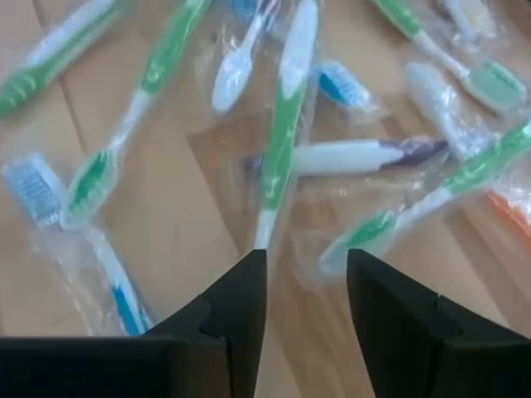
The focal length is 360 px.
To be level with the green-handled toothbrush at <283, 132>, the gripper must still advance 6.1 centimeters.
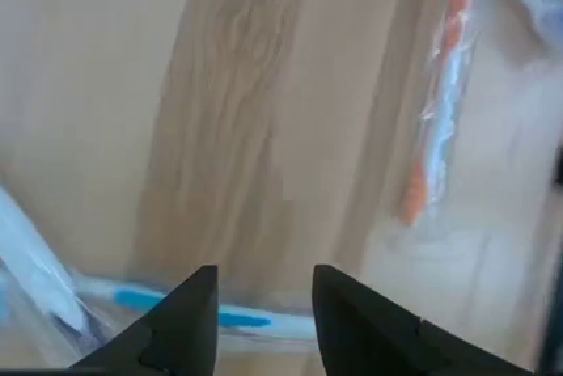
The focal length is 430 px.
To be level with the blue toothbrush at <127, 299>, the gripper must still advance 4.4 centimeters.
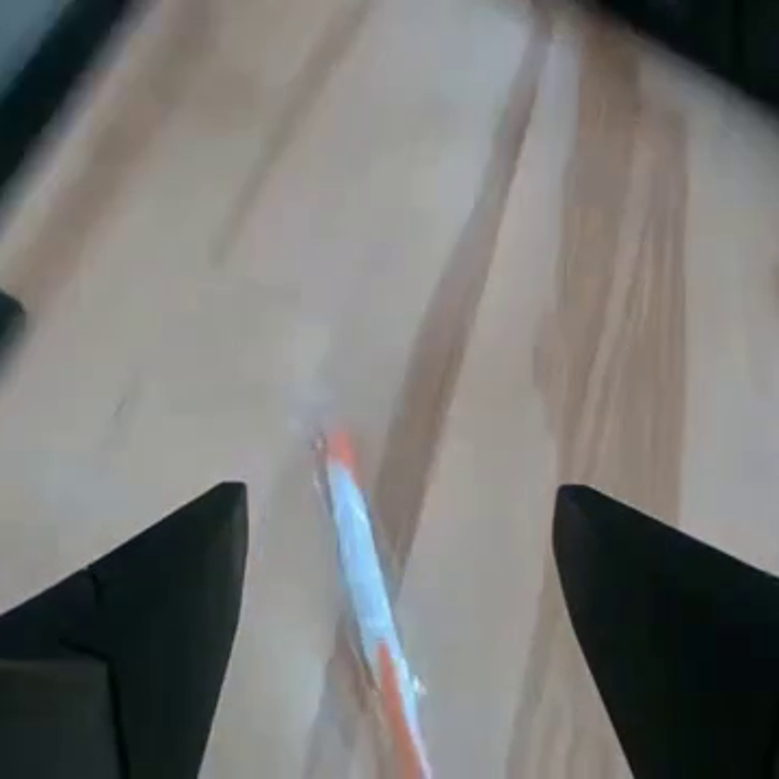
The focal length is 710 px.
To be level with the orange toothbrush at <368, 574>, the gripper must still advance 6.8 centimeters.
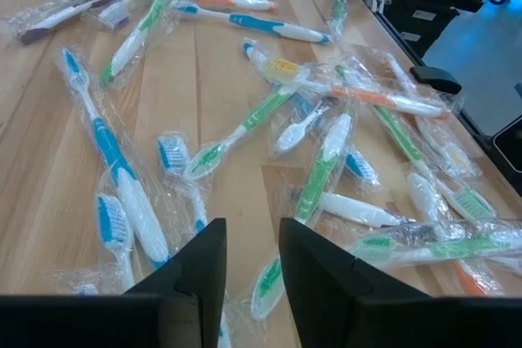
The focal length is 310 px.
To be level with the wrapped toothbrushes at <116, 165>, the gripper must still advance 7.8 centimeters.
